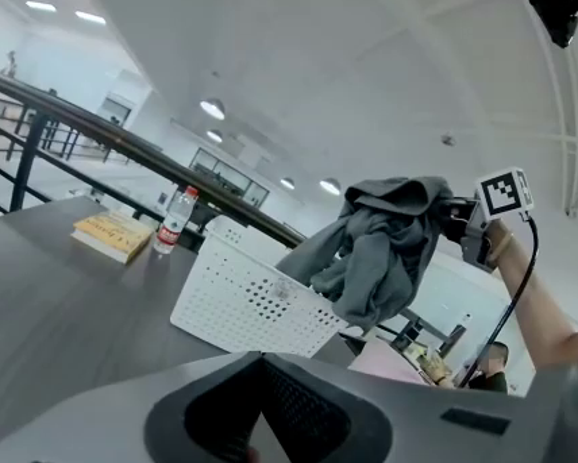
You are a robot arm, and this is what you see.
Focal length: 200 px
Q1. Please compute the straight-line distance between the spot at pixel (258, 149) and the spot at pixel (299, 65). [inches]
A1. Roughly 110.7 in.

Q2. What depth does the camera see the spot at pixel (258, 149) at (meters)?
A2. Roughly 5.624 m from the viewpoint.

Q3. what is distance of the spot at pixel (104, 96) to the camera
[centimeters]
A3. Approximately 325.4 cm.

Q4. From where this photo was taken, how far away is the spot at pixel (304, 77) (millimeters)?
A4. Roughly 3311 mm from the viewpoint.

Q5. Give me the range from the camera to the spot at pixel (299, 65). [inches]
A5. Estimated at 121.0 in.

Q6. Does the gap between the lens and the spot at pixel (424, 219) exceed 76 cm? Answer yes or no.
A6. no

